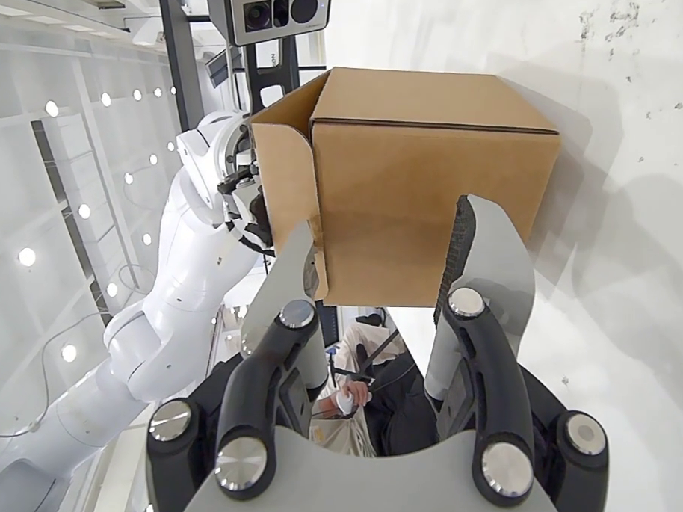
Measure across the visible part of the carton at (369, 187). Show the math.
Actual span ≈ 9.9 cm
Edge pixels: (263, 184), (545, 192)
Apparent span = √((545 - 263)² + (192 - 184)²) = 282 px
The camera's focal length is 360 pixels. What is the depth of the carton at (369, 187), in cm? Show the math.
Distance from the camera = focal length · actual span / apparent span = 360 · 9.9 / 282 = 12.6 cm
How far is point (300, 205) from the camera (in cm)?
12.7
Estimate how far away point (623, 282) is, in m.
0.117
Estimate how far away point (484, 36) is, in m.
0.178
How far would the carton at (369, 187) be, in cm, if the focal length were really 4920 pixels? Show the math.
Distance from the camera = focal length · actual span / apparent span = 4920 · 9.9 / 282 = 172.7 cm
